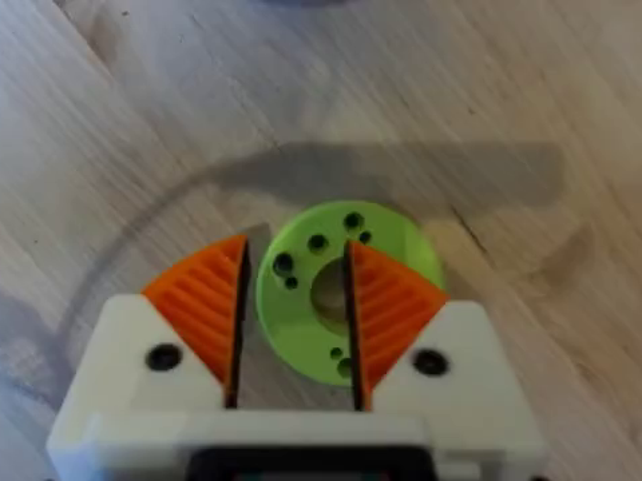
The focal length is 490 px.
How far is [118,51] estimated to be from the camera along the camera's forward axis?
22.6 cm

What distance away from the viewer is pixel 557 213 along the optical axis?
0.25 metres

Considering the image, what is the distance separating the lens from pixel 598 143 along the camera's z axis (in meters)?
0.25

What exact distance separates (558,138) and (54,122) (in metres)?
0.24

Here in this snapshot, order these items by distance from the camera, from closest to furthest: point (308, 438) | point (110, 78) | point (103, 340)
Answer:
point (308, 438) → point (103, 340) → point (110, 78)

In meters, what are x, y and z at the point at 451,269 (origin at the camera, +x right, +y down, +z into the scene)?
(0.065, 0.014, 0.250)

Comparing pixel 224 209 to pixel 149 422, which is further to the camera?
pixel 224 209

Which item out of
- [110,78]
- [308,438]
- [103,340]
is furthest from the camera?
[110,78]

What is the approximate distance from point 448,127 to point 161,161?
140 millimetres

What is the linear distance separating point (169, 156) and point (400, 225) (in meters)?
0.12

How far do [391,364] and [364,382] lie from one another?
1.2 centimetres

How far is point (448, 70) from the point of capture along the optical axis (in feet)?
0.78

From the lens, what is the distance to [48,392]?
0.810 ft

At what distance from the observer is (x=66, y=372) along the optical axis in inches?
9.69

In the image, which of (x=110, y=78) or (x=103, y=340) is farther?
(x=110, y=78)

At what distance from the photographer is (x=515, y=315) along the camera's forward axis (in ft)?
0.84

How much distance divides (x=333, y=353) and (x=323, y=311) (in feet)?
0.07

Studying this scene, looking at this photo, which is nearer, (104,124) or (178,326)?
(178,326)

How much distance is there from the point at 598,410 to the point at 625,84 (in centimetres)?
16.4

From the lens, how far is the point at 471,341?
0.16 m

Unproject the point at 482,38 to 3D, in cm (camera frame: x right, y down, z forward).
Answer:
(7.6, -9.6, 23.6)

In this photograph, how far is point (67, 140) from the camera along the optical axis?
9.06 inches

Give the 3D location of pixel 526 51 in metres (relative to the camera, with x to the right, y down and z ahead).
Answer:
(0.097, -0.090, 0.238)
